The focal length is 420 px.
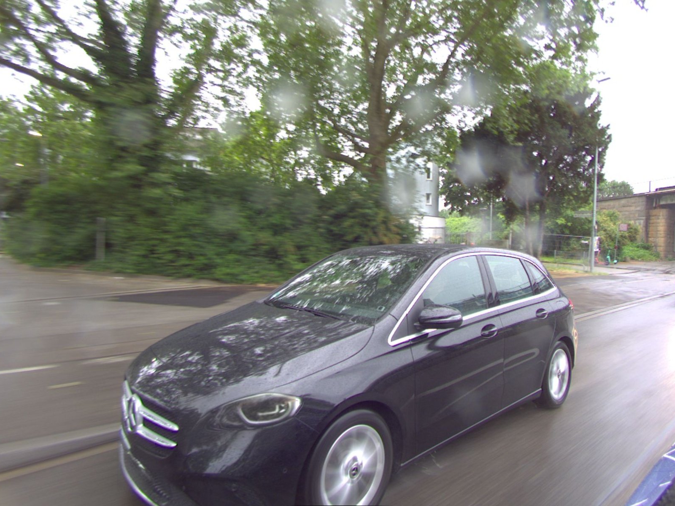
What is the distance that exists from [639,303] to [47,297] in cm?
1511

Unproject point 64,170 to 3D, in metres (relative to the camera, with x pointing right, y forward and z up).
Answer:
(-13.38, 20.60, 3.92)

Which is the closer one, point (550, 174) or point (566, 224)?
point (550, 174)

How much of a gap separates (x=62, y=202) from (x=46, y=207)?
2.11ft

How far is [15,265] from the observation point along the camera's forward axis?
1586cm

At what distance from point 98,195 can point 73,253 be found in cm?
257

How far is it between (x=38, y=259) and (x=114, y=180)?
4.53m

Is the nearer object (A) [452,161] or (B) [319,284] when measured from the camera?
(B) [319,284]

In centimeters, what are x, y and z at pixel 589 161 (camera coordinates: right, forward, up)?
(1393, 2292, 487)

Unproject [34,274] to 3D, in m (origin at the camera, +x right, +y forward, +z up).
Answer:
(-9.68, 13.49, -0.67)

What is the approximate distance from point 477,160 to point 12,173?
23072 mm

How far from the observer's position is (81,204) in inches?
659

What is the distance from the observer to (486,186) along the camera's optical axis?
25.2 meters

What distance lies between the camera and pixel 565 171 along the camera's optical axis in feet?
74.5

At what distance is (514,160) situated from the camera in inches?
813

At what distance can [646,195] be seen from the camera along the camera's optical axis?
40068 mm

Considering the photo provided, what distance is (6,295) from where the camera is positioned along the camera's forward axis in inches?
401

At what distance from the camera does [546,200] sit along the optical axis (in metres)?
23.1

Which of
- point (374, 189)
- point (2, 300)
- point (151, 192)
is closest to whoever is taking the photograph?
point (2, 300)

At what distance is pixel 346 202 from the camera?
16.9 metres

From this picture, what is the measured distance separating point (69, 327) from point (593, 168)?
85.6 feet

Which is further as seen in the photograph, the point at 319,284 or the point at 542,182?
the point at 542,182

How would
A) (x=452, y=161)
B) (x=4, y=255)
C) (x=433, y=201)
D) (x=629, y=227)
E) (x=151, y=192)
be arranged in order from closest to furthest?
(x=151, y=192), (x=4, y=255), (x=452, y=161), (x=629, y=227), (x=433, y=201)
